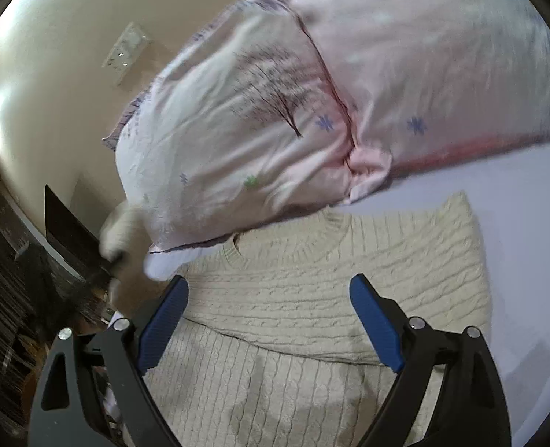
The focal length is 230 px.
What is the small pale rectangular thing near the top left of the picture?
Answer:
A wall switch or outlet plate
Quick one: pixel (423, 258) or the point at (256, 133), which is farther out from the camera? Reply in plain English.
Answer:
It's the point at (256, 133).
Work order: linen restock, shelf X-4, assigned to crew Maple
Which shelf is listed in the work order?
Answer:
X-4
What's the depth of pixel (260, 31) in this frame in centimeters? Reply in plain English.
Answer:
About 18.0 cm.
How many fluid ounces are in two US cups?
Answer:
16 fluid ounces
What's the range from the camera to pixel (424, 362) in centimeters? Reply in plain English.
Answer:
About 5.0 cm.
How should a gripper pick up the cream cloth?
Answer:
Pinch an edge gently and lift slowly so the fabric doesn't snag or bunch up.
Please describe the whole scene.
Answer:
A cream piece of cloth is spread over a soft, light-coloured surface, with pale printed bedding or cushions behind it. Dark gripper fingers reach in from the bottom, and the left side is blurry. A beige wall shows at the top left.
